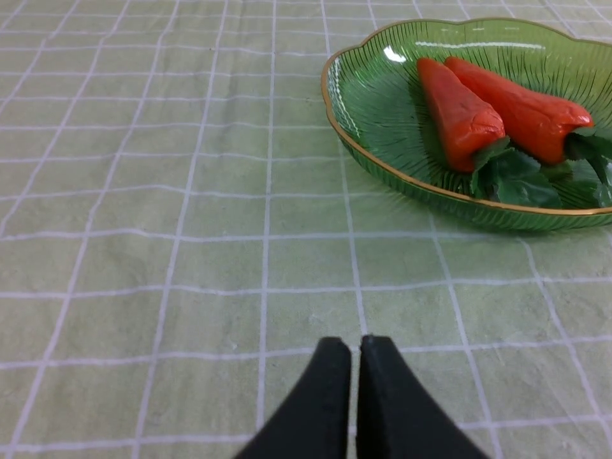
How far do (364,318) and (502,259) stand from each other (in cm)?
8.8

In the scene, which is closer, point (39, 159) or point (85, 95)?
point (39, 159)

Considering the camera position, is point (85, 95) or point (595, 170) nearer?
point (595, 170)

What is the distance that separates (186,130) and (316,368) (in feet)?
1.075

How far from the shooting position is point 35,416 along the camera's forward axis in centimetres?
24.1

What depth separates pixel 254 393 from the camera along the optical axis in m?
0.247

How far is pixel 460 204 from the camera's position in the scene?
29.7 centimetres

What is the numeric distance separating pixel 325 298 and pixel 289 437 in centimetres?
20.9

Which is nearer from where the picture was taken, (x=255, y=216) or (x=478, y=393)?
(x=478, y=393)

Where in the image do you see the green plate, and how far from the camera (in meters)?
[366, 96], 0.413 meters

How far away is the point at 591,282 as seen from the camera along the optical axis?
0.968 feet

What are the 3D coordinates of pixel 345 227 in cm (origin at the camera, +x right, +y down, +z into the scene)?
(2.2, -0.1, 32.7)

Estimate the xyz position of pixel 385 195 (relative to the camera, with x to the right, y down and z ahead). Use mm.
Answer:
(49, -21, 349)

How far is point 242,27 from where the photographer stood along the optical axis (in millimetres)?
534

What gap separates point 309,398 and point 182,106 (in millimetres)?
370

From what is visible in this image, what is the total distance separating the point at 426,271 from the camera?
0.300 metres

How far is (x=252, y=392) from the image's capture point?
0.247 m

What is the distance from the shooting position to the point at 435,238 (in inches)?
12.61
